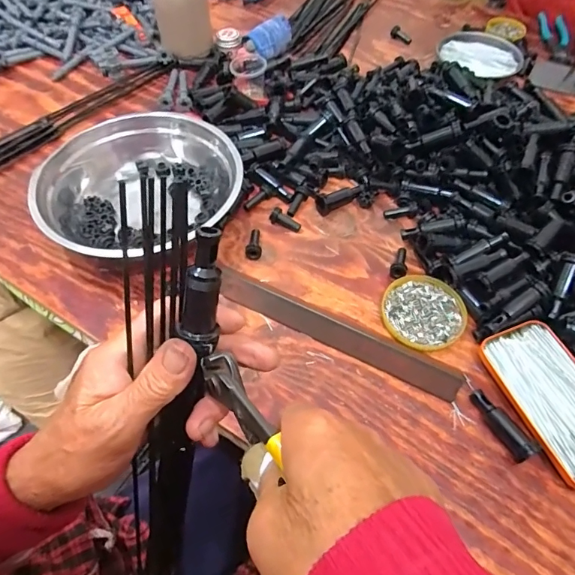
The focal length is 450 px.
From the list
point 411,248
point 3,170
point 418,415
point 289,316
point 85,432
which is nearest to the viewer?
point 85,432

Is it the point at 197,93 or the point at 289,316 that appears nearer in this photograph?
the point at 289,316

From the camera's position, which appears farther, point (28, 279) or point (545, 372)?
point (28, 279)

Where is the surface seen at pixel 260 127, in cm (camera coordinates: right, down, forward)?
(-3.6, -21.6, 60.1)

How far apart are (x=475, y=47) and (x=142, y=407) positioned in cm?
80.6

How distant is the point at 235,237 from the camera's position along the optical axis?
0.52m

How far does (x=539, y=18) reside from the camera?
817mm

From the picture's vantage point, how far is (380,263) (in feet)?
1.65

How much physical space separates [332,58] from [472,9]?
0.36 meters

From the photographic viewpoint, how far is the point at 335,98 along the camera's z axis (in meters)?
0.61

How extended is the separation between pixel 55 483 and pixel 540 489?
0.37m

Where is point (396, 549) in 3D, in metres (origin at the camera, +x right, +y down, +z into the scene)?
(0.033, 0.080, 0.136)

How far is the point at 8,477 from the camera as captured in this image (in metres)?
0.25

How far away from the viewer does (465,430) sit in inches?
15.71

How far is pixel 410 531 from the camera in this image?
0.464 ft

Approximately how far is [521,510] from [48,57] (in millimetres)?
872

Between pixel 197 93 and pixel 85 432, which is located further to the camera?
pixel 197 93

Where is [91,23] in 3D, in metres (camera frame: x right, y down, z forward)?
(-0.323, -0.435, 0.735)

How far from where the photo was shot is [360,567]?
13.3 cm

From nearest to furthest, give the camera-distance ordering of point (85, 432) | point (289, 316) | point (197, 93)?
point (85, 432)
point (289, 316)
point (197, 93)

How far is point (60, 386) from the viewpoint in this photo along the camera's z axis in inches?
9.51

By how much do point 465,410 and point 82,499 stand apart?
319 mm

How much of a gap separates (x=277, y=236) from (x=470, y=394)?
10.44 inches
